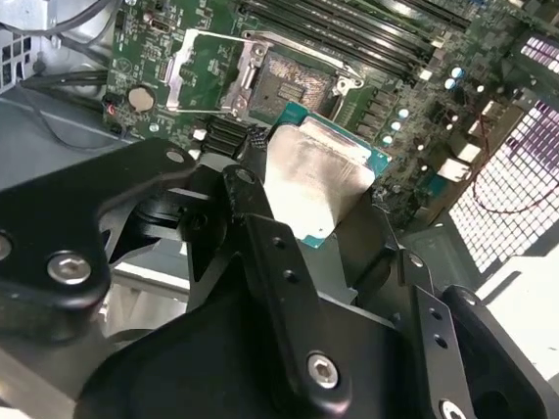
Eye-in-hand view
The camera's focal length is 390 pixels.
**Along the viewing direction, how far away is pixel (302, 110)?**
134 mm

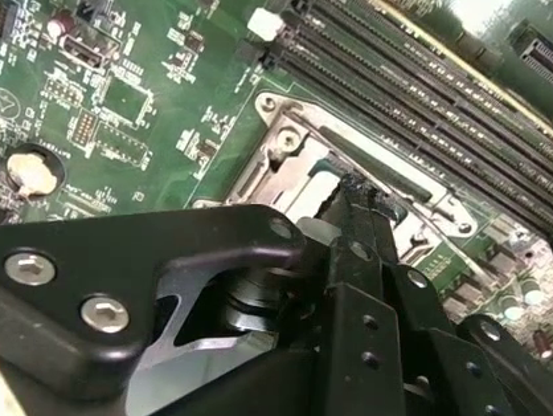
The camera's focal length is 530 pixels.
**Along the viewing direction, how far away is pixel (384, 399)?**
73 mm

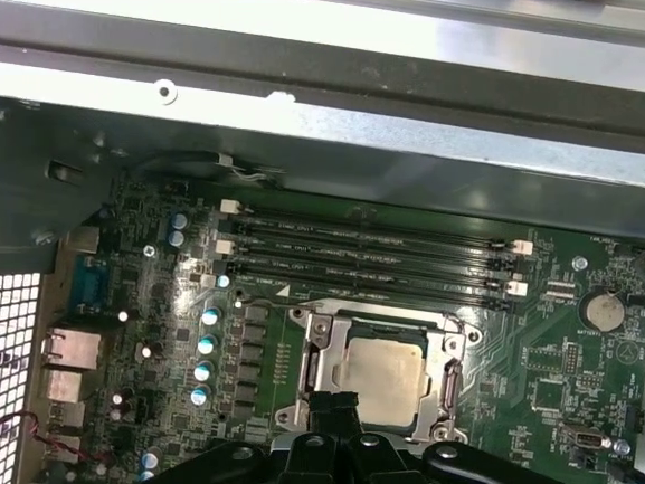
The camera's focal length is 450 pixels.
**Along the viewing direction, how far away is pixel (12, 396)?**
183 mm

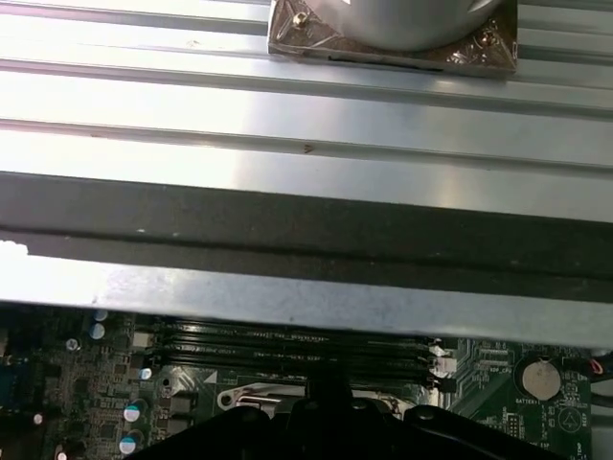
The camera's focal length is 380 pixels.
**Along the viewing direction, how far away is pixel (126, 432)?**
189 mm

